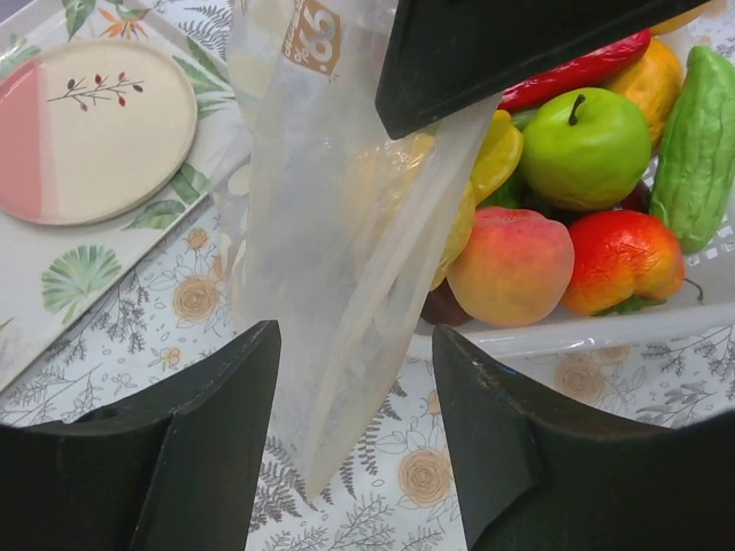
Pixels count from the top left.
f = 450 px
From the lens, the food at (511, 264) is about 25.1 centimeters away.
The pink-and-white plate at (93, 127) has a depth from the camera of 42.3 centimeters.
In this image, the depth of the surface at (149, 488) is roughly 6.0 centimeters.
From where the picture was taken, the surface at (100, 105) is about 43.1 centimeters away.
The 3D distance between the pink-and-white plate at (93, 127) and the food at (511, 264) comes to 40.2 centimeters.
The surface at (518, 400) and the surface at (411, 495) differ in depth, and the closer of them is the surface at (518, 400).
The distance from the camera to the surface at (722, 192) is 28.4 centimeters.
